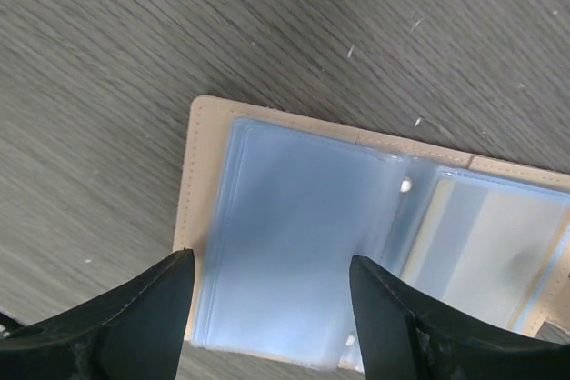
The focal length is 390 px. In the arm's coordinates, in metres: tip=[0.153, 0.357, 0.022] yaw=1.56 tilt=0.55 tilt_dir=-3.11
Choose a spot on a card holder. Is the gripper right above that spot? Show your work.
Card holder: at (315, 236)
Going straight down, the gripper lands at: (268, 257)
Gap right in the picture ≈ 0.019 m
Gap up in the picture ≈ 0.008 m
Picture right, in the arm's axes = (cos(yaw), sin(yaw)) = (cos(1.56), sin(1.56)) = (0.011, 1.000)
Picture up, in the arm's axes = (-sin(yaw), cos(yaw)) = (-1.000, 0.011)
Move = gap right × picture right + gap up × picture up = 0.019 × (0.011, 1.000) + 0.008 × (-1.000, 0.011) = (-0.008, 0.019) m
Target = tip + move = (0.153, 0.357) + (-0.008, 0.019) = (0.145, 0.376) m
Length of the move = √((-0.008)² + 0.019²) = 0.021 m
Lined up (within 0.02 m)? 0.021 ≥ 0.02, so no
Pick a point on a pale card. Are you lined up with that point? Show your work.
Pale card: at (493, 250)
Going straight down, the gripper lands at: (268, 257)
Gap right in the picture ≈ 0.089 m
Gap up in the picture ≈ 0.003 m
Picture right, in the arm's axes = (cos(yaw), sin(yaw)) = (cos(1.56), sin(1.56)) = (0.011, 1.000)
Picture up, in the arm's axes = (-sin(yaw), cos(yaw)) = (-1.000, 0.011)
Move = gap right × picture right + gap up × picture up = 0.089 × (0.011, 1.000) + 0.003 × (-1.000, 0.011) = (-0.002, 0.089) m
Target = tip + move = (0.153, 0.357) + (-0.002, 0.089) = (0.151, 0.446) m
Length of the move = √((-0.002)² + 0.089²) = 0.089 m
Lined up (within 0.02 m)? 0.089 ≥ 0.02, so no
